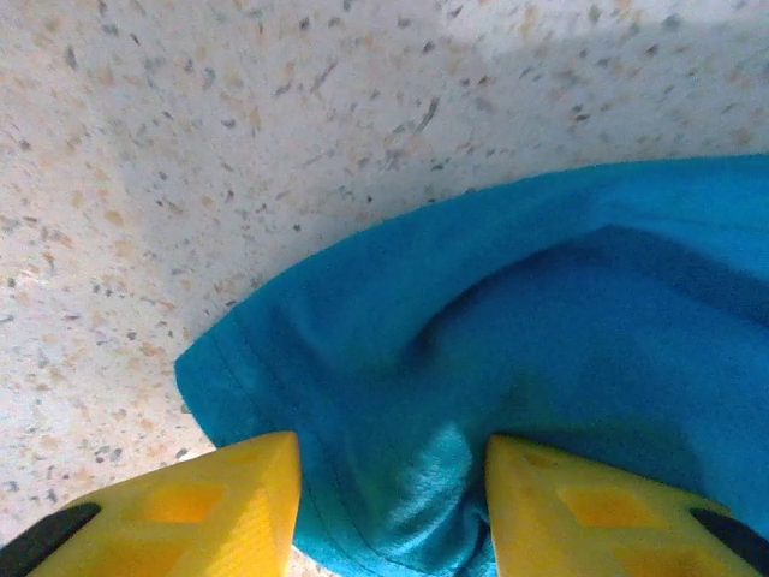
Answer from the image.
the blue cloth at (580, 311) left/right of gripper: right
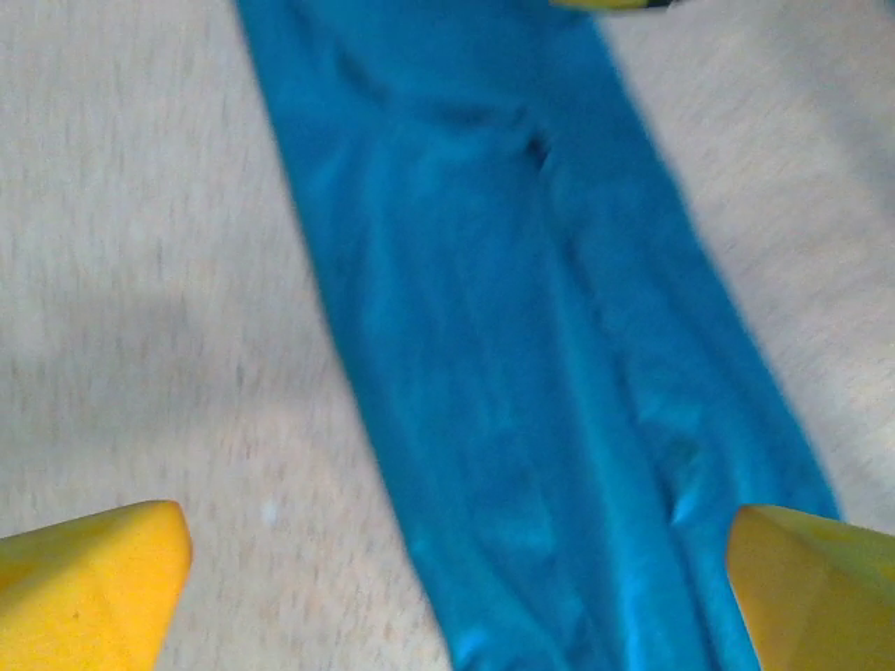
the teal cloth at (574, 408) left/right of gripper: right
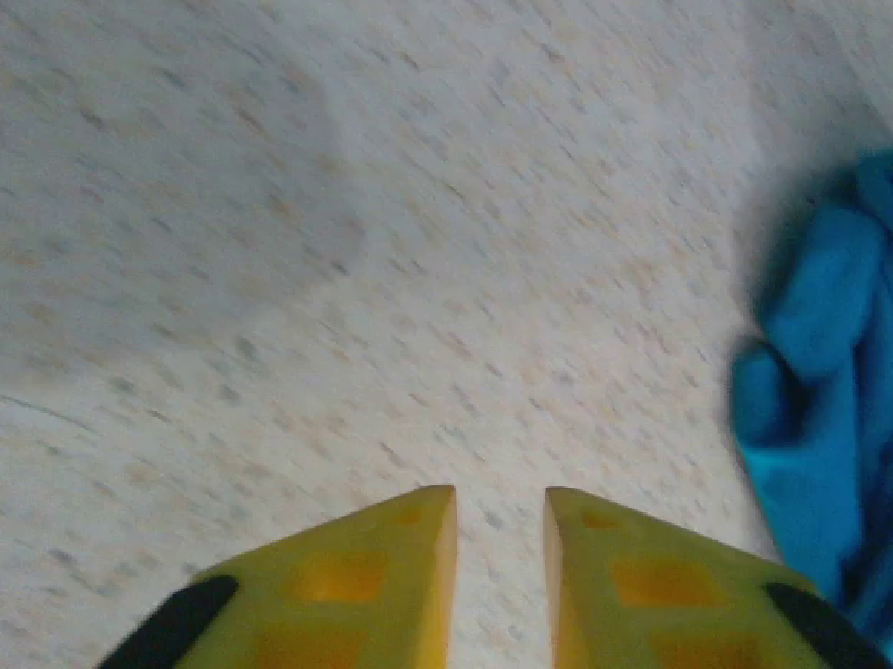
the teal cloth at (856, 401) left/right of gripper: right
